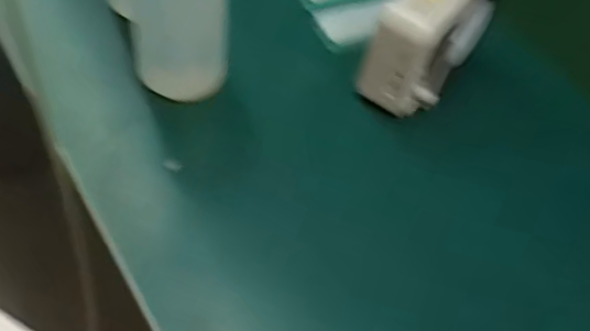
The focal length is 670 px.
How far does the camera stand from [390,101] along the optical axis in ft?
1.893

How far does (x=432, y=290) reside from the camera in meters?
0.677

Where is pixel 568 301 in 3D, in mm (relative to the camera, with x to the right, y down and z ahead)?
(235, 119, 592)

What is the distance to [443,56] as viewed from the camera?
0.573m

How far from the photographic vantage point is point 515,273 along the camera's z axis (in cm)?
63.7

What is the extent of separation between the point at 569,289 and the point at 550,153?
0.432 ft

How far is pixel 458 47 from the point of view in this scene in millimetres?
580

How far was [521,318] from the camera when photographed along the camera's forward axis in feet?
2.019

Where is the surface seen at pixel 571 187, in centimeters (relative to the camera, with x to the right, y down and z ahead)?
(24.9, 2.1, 63.0)

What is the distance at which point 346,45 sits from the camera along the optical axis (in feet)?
2.065

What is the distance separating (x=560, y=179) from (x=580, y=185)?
0.018 m

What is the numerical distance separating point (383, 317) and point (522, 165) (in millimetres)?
202

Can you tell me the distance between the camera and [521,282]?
629 millimetres

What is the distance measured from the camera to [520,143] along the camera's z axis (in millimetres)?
668

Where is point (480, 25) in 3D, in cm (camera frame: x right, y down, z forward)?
(15.3, -11.5, 58.3)

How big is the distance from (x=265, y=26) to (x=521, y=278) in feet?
1.292

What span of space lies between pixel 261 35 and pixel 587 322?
1.492 ft

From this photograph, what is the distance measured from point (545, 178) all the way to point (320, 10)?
26.2 cm
